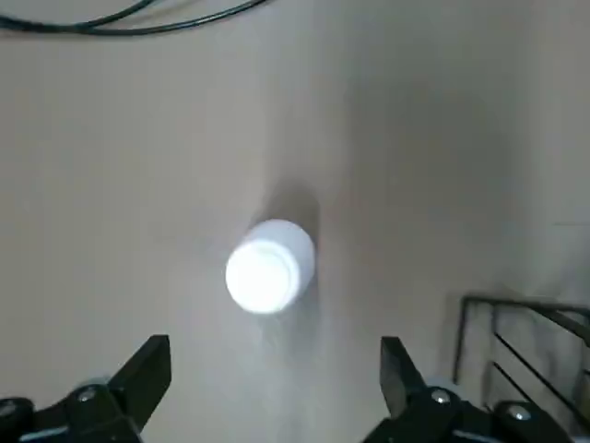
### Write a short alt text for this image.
A white cylindrical object on a pale surface, seen from above between two black gripper fingers.

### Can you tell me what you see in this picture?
I see a white cylindrical object on a plain pale surface, with black gripper fingers at the bottom, a black wire rack at the lower right and a dark cable at the top left.

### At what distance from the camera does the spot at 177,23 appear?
13.3 inches.

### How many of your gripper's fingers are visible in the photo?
Two fingers.

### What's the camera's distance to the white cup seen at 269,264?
10.1 inches.

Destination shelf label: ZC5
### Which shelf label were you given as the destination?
The destination shelf label is ZC5.

